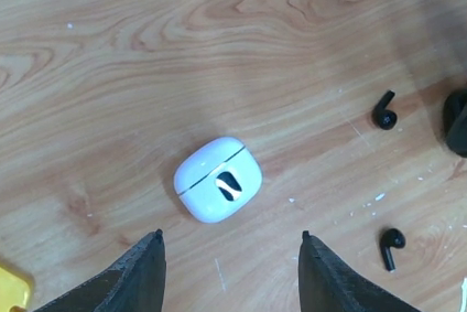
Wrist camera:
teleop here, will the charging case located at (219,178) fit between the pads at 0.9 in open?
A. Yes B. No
B.

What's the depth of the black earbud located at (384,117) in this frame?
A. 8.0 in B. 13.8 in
B.

